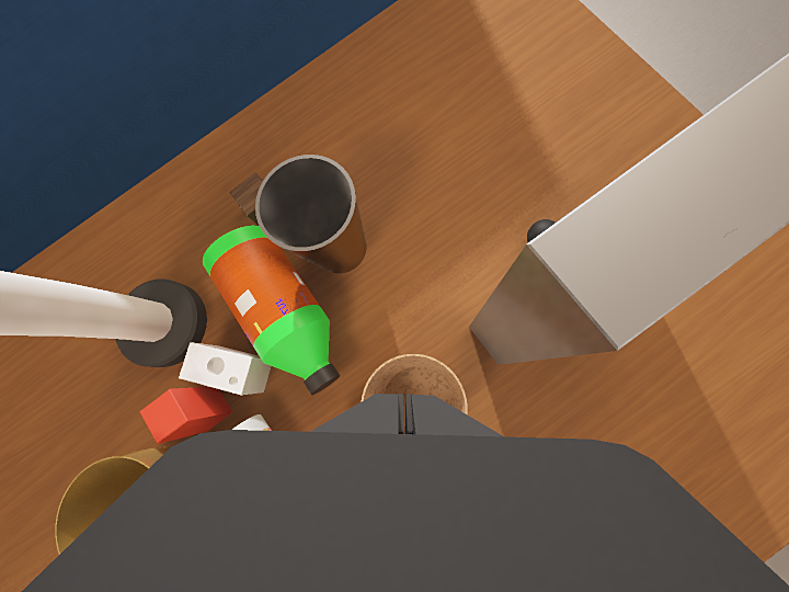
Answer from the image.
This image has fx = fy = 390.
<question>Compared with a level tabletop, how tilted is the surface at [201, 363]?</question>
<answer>Around 1 deg.</answer>
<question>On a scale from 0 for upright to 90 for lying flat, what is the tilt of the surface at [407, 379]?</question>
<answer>Around 90 deg.</answer>
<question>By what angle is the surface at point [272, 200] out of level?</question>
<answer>Around 84 deg.</answer>
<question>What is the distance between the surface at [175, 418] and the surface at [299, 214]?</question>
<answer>Around 20 cm.</answer>
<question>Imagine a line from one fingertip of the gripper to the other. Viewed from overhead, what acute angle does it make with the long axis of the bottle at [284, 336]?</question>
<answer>Around 53 deg.</answer>
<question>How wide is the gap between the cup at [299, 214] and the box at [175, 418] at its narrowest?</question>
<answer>Around 15 cm.</answer>
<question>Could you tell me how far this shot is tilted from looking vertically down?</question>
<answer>Around 12 deg.</answer>
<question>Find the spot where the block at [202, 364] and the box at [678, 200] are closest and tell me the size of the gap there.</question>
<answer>Around 20 cm.</answer>
